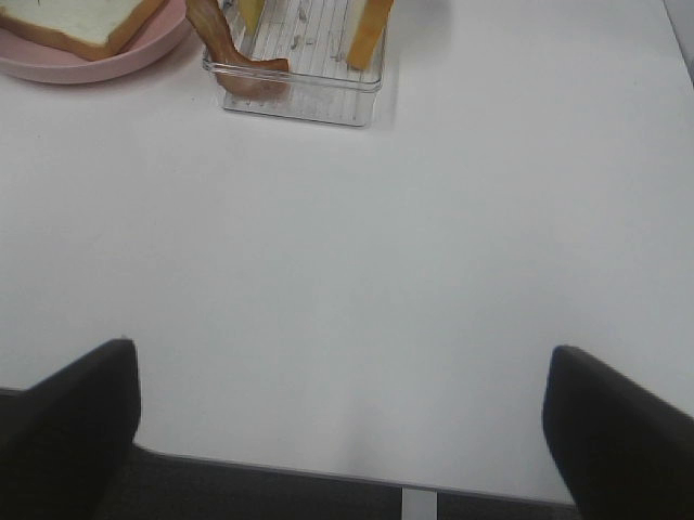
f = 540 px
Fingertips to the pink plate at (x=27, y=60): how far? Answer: Distance is 440 millimeters.
